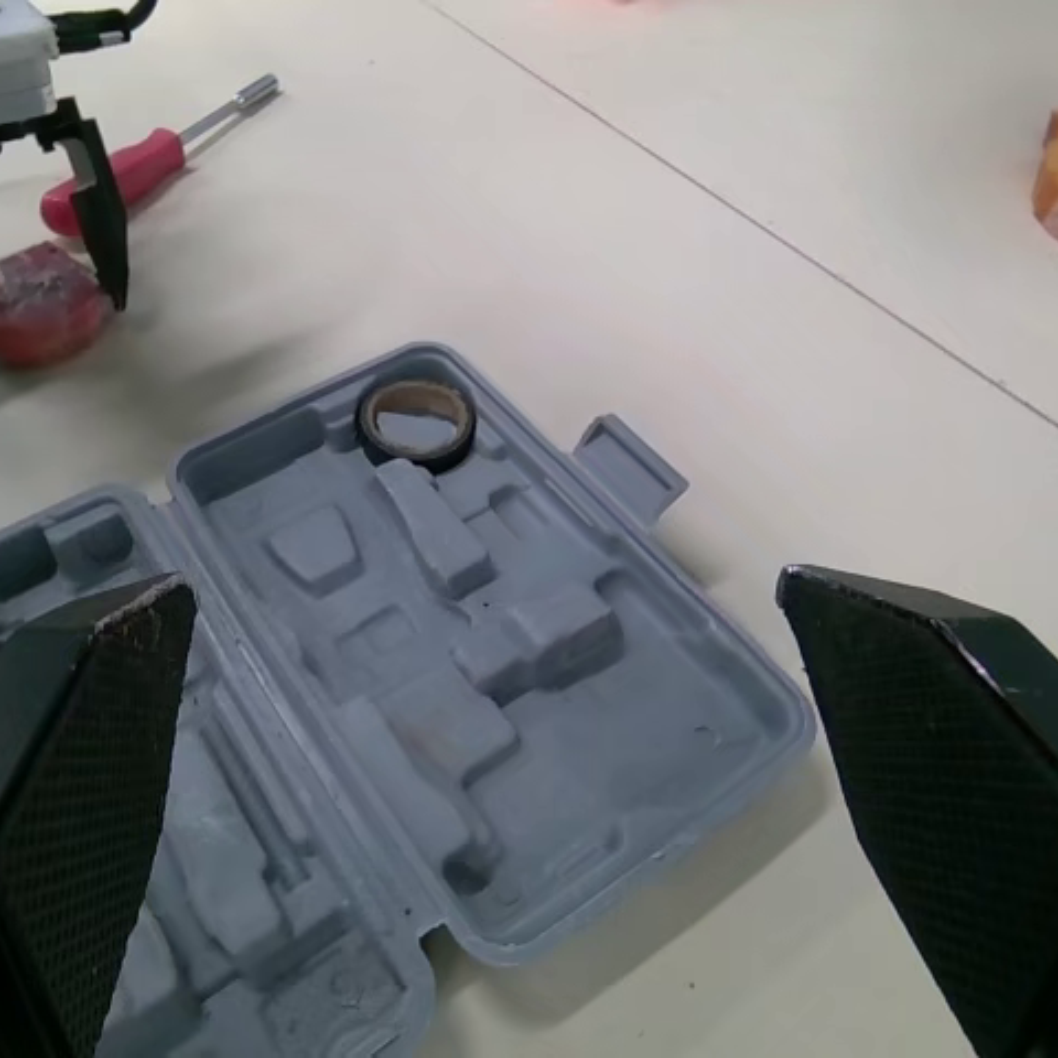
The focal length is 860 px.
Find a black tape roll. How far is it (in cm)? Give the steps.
Location: (419, 397)
Opposite edges: (358, 415), (471, 432)
Size in pixels = √((471 - 358)² + (432 - 415)²) = 114 px
Physical size ≈ 4.2 cm
Distance = focal length · physical size / size in pixels = 860 · 4.2 / 114 = 31.7 cm
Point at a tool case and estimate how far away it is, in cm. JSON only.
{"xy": [468, 710], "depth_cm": 25.6}
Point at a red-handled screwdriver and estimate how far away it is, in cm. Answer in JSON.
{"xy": [155, 159], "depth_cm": 43.0}
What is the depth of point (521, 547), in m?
0.29
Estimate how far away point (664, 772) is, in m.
0.24
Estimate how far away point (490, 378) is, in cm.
34.8
